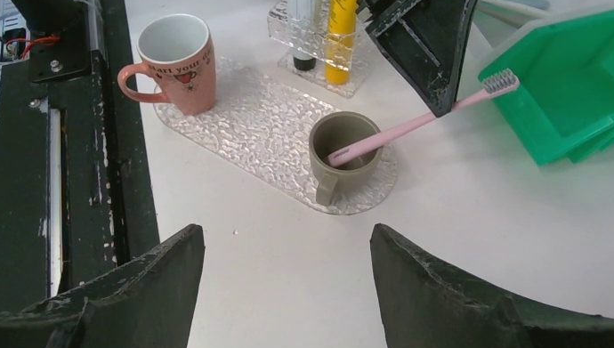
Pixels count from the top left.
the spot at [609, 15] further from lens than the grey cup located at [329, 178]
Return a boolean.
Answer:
true
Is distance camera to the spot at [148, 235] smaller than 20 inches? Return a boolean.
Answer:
true
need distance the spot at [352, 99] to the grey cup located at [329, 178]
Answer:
5.7 inches
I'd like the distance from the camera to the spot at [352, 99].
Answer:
17.4 inches
